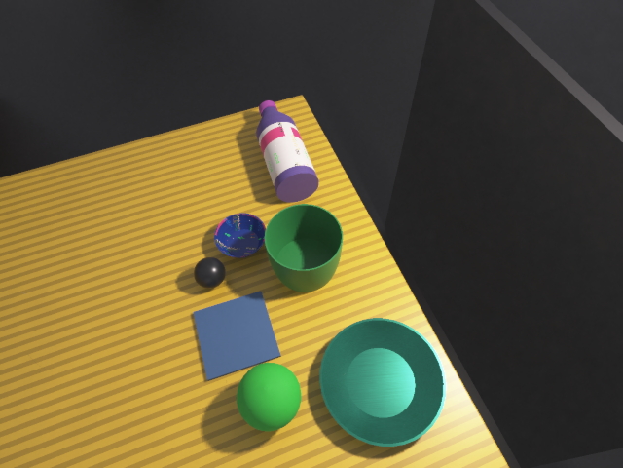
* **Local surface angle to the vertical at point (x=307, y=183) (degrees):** 0
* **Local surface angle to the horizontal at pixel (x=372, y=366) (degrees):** 0
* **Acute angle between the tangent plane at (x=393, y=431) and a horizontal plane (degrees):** 35
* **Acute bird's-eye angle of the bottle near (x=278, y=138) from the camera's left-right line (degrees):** 72
